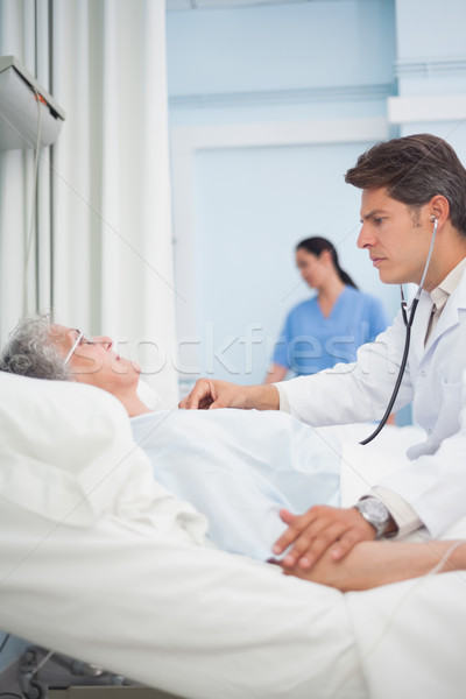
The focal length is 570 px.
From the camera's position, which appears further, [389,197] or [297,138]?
[297,138]

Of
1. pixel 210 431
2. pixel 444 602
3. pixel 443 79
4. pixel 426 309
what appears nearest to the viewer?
pixel 444 602

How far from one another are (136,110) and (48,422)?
1.30 meters

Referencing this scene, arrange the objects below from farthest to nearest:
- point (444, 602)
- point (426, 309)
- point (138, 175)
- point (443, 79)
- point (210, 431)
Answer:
point (443, 79) → point (138, 175) → point (426, 309) → point (210, 431) → point (444, 602)

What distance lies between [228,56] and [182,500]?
97.6 inches

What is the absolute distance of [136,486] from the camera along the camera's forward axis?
2.43 feet

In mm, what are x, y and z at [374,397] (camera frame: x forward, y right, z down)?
(1301, 321, 110)

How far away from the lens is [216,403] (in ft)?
3.82

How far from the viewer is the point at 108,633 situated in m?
0.68

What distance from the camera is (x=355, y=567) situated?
0.67m

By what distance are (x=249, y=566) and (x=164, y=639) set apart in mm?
128

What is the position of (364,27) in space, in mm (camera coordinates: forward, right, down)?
(2623, 599, -1473)

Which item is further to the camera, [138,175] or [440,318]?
[138,175]

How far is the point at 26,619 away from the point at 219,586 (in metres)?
0.26

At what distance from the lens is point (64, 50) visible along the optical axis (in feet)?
5.69

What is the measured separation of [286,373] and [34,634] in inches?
57.6

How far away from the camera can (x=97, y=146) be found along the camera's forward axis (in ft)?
5.74

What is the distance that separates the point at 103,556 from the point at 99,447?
0.13m

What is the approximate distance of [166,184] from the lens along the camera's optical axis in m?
1.74

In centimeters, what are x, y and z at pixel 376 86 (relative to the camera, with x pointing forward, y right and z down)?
(260, 65, -119)

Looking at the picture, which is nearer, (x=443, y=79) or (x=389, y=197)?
(x=389, y=197)

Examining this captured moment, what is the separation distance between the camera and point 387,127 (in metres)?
2.52

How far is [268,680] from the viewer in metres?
0.64
